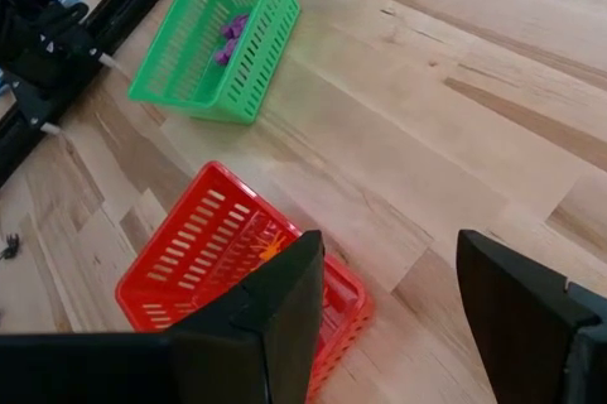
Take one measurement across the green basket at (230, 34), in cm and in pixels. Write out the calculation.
True size ≈ 11.2 cm
Edge pixels: (170, 10), (281, 55)
Size in pixels = √((281 − 170)² + (55 − 10)²) = 120 px
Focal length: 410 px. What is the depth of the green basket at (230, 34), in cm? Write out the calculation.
Depth = focal length × true size ÷ size in pixels = 410 × 11.2 ÷ 120 = 38.3 cm
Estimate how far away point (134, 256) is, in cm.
36.1
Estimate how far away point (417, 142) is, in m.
0.286
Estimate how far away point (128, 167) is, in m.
0.411
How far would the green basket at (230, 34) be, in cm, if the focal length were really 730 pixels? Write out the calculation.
Depth = focal length × true size ÷ size in pixels = 730 × 11.2 ÷ 120 = 68.1 cm
